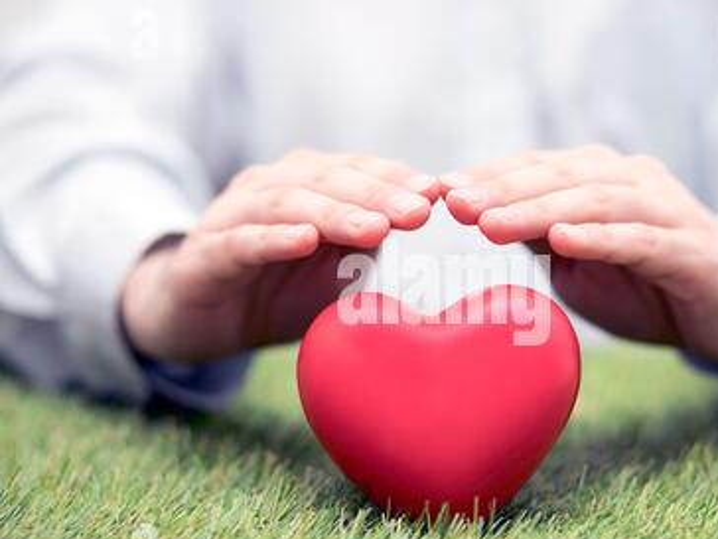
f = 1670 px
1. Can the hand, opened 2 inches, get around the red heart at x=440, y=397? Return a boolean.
false
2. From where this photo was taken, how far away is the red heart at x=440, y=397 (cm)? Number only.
63.4
